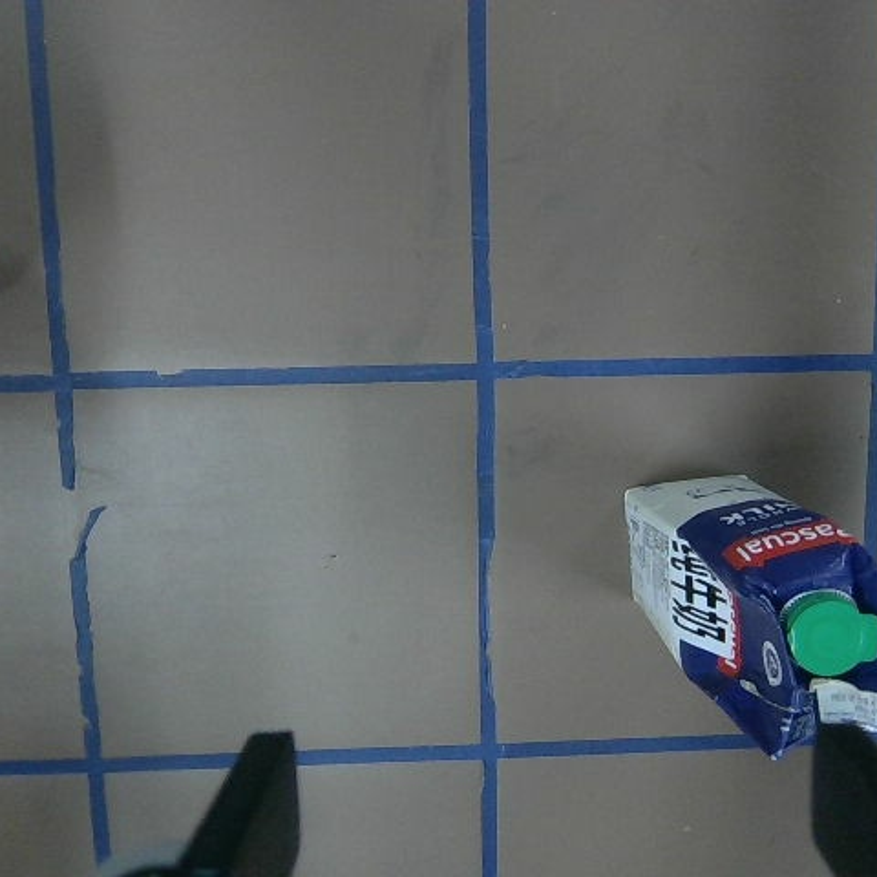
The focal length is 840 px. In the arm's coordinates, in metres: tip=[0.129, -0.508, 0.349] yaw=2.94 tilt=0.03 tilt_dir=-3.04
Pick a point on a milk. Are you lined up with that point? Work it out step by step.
Milk: pixel (755, 612)
Where the gripper would land: (490, 487)
Error right in the image ≈ 0.103 m
Error up in the image ≈ -0.031 m
Image right, in the arm's axes = (cos(yaw), sin(yaw)) = (cos(2.94), sin(2.94)) = (-0.980, 0.200)
Image up, in the arm's axes = (-sin(yaw), cos(yaw)) = (-0.200, -0.980)
Move = error right × image right + error up × image up = 0.103 × (-0.980, 0.200) + (-0.031) × (-0.200, -0.980) = (-0.095, 0.051) m
Target = tip + move = (0.129, -0.508) + (-0.095, 0.051) = (0.034, -0.457) m
Length of the move = √((-0.095)² + 0.051²) = 0.108 m
Lined up (within 0.02 m)? 0.108 ≥ 0.02, so no
